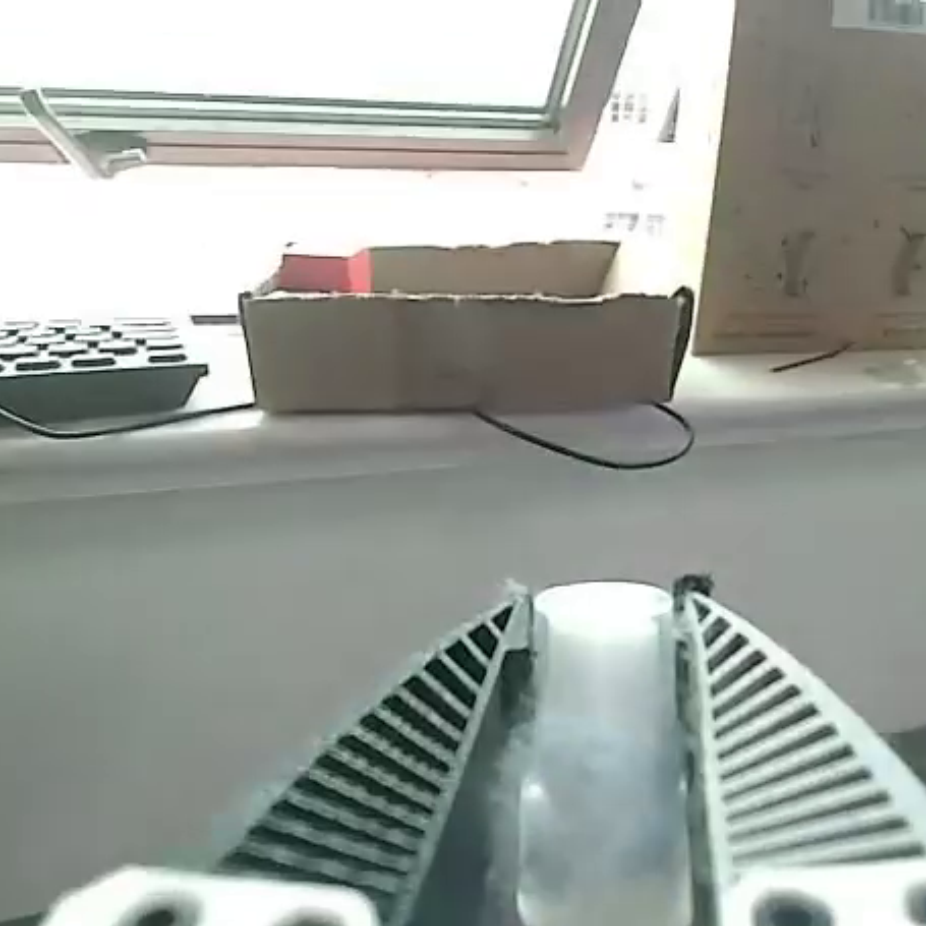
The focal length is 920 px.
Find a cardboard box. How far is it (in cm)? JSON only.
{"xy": [517, 326], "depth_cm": 38.2}
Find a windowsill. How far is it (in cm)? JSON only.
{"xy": [735, 401], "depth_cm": 45.5}
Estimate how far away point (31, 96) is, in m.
0.690
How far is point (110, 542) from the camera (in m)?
0.410
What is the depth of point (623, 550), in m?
0.500
